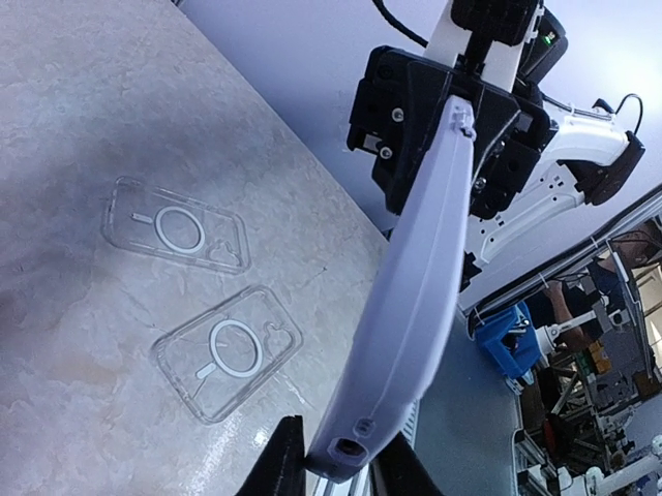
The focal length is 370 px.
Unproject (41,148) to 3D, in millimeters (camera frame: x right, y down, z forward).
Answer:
(-259, -90, 246)

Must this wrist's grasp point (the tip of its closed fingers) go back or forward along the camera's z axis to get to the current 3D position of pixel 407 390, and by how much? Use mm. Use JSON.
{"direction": "back", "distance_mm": 39}

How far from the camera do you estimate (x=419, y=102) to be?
0.458 feet

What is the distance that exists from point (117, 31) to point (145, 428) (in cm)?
52.3

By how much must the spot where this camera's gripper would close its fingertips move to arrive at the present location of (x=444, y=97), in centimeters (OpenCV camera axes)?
(4.6, -11.5, 4.7)

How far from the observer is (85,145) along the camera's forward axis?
0.288m

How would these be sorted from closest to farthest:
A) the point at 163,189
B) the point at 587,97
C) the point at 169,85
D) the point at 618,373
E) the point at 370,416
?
the point at 370,416 → the point at 163,189 → the point at 169,85 → the point at 587,97 → the point at 618,373

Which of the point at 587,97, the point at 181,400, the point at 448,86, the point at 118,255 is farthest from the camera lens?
the point at 587,97

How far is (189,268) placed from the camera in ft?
1.050

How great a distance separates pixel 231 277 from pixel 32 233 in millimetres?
195

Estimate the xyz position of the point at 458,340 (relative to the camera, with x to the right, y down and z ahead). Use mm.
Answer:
(263, 191, 716)

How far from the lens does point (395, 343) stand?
5.6cm

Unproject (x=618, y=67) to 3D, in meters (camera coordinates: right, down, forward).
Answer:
(0.557, -0.353, 0.496)

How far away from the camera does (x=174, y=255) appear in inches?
12.28

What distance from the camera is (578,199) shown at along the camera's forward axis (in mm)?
421

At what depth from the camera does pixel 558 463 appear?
2200 mm

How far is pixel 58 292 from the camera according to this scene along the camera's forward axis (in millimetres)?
209

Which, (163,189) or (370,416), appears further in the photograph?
(163,189)

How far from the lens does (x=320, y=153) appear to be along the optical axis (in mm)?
733

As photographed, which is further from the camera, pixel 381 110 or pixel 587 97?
pixel 587 97

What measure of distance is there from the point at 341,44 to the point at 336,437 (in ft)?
2.359

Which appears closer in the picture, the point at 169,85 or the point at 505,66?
the point at 505,66

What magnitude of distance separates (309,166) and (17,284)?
0.512 meters

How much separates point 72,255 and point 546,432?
3052 mm

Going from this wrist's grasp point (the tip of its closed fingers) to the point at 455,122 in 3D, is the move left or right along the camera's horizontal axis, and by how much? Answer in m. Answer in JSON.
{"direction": "right", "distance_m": 0.040}

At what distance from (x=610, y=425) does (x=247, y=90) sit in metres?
3.635

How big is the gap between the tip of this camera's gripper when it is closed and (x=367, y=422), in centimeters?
4.2
